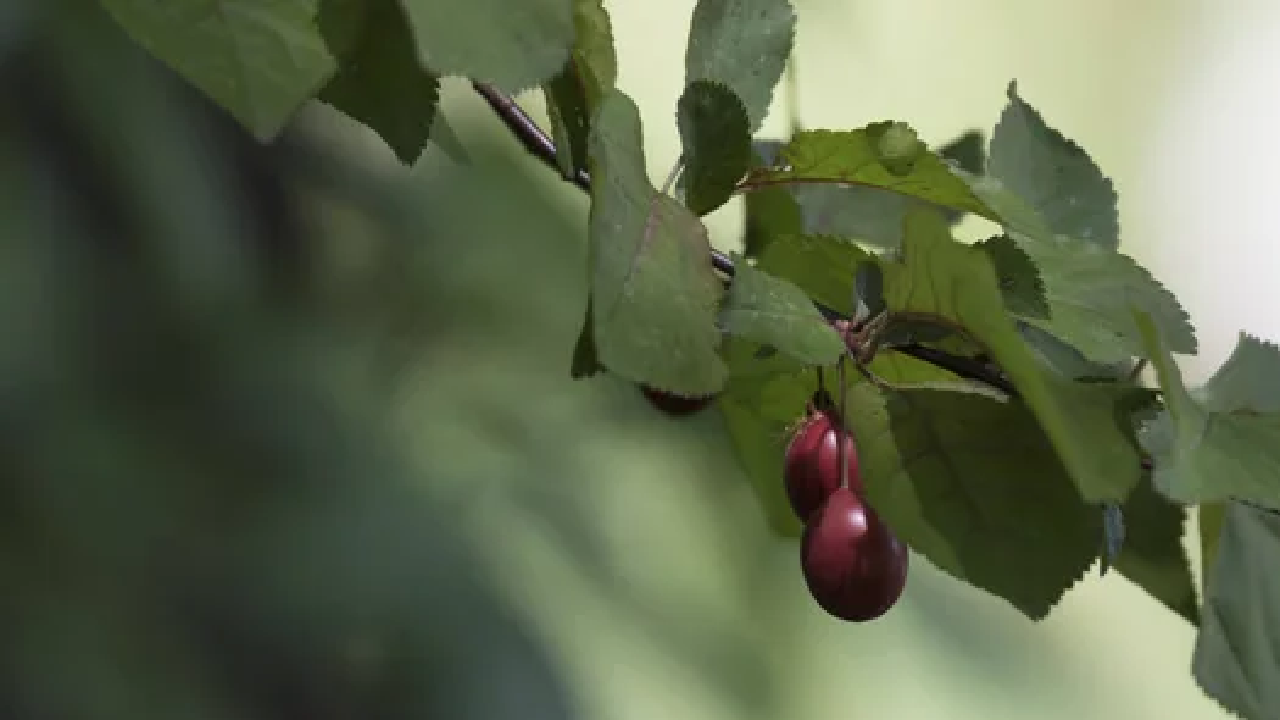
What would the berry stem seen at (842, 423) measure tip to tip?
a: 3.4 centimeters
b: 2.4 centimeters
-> b: 2.4 centimeters
